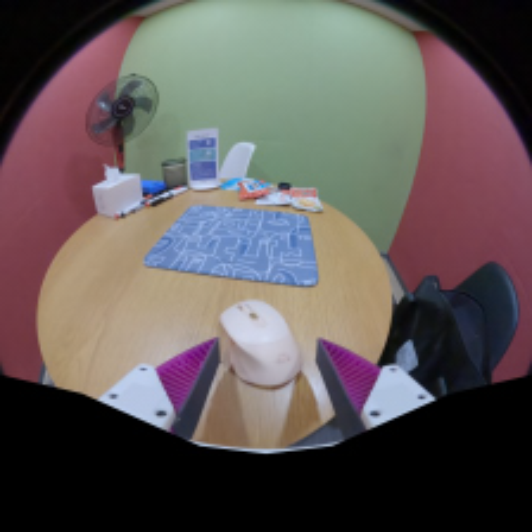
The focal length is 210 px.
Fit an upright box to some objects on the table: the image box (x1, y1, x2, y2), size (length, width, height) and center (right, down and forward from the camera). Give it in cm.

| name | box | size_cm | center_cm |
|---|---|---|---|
| white computer mouse | [221, 299, 302, 387] | [9.8, 6.3, 4.1] | [-1.0, 8.1, 20.8] |

